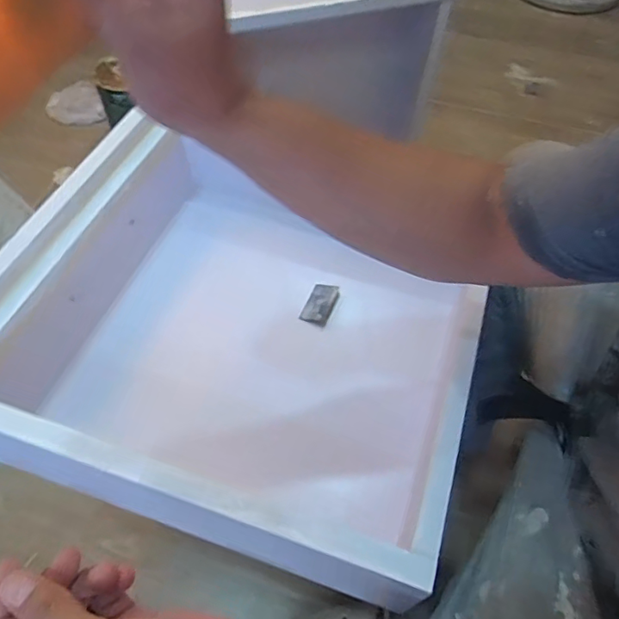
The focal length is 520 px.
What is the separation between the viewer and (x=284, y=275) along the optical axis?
69.0 centimetres

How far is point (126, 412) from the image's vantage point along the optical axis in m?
0.574

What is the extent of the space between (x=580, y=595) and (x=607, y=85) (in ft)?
5.422

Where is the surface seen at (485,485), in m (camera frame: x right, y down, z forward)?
(0.295, 0.295, 0.861)

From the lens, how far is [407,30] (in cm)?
104.7

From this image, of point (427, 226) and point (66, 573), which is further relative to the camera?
point (427, 226)

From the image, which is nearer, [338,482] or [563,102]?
[338,482]

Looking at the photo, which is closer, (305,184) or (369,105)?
(305,184)

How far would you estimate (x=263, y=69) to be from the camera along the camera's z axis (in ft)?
3.552

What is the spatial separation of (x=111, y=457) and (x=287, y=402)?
0.226 metres

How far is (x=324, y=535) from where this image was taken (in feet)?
1.287

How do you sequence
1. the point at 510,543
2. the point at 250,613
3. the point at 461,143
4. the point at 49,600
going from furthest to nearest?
the point at 461,143
the point at 250,613
the point at 510,543
the point at 49,600

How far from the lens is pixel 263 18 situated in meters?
0.836

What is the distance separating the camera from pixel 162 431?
571mm

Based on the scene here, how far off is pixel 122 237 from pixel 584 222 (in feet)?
1.745

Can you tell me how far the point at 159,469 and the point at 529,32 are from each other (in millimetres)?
1961

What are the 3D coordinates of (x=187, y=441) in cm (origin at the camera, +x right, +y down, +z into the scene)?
(-13.3, 14.3, 56.8)

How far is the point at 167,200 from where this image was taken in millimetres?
681

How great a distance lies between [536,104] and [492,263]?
1383 millimetres

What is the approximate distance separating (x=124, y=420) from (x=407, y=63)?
3.155 ft

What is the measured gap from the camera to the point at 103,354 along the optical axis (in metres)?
0.610

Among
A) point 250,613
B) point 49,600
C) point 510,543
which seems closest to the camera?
point 49,600

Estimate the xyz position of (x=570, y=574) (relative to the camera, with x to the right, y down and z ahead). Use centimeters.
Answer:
(20.6, 20.9, 40.5)
